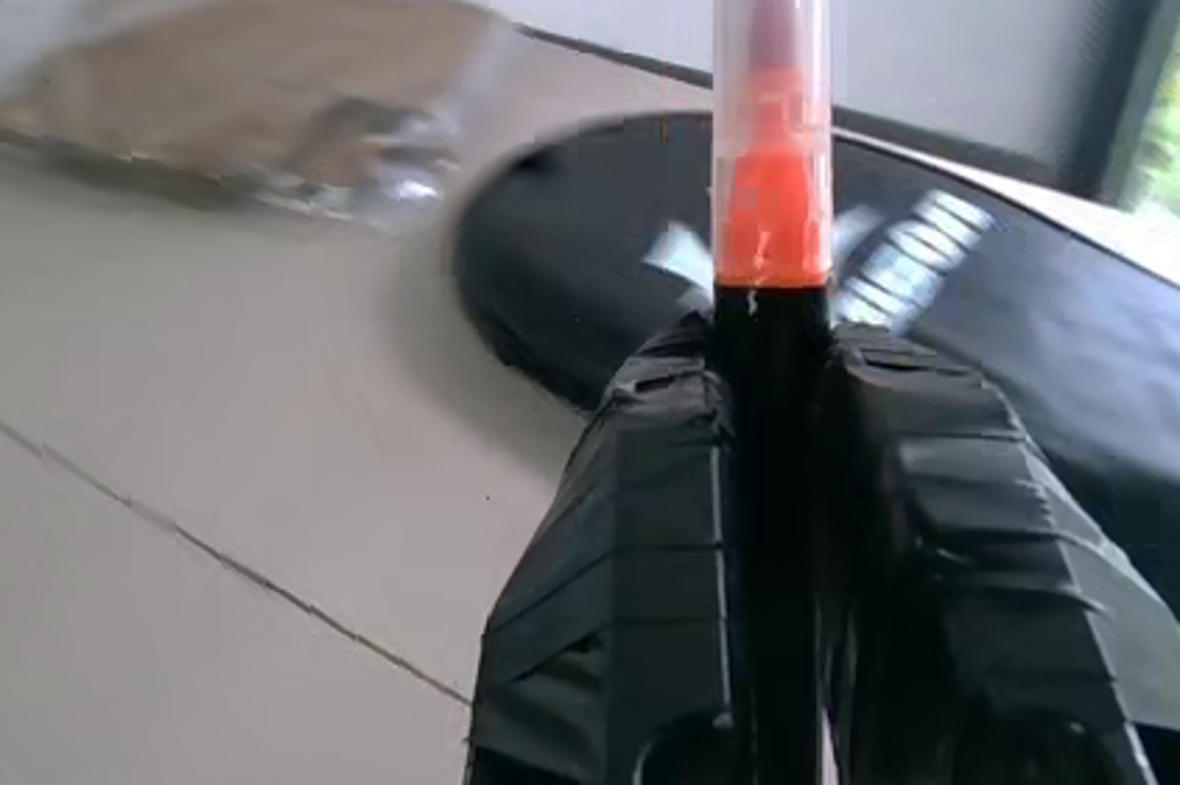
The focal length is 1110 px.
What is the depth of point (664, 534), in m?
0.064
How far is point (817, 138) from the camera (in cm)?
9.6
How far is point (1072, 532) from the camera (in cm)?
6.4
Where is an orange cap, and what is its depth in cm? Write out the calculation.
Position in the image: (773, 141)
Opposite edges: (714, 87), (829, 87)
Apparent size = 829 - 714 = 115 px
True size ≈ 1.0 cm
Depth = focal length * true size / apparent size = 1110 * 1.0 / 115 = 9.7 cm
